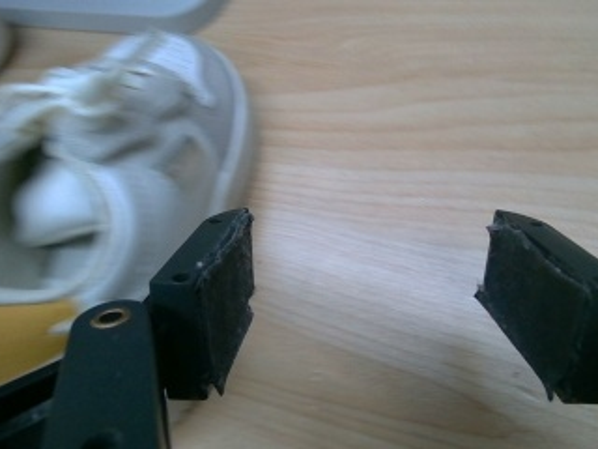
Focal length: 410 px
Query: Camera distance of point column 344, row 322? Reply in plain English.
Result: The distance from the camera to point column 344, row 322 is 13 cm.
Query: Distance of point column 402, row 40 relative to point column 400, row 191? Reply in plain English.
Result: distance from point column 400, row 191 to point column 402, row 40 is roughly 9 cm
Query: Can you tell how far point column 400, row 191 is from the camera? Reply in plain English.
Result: The depth of point column 400, row 191 is 15 cm.
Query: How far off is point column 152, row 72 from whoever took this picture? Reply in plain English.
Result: Point column 152, row 72 is at a depth of 13 cm.
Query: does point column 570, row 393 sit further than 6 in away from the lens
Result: nope
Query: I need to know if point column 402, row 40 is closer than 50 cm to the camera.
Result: yep
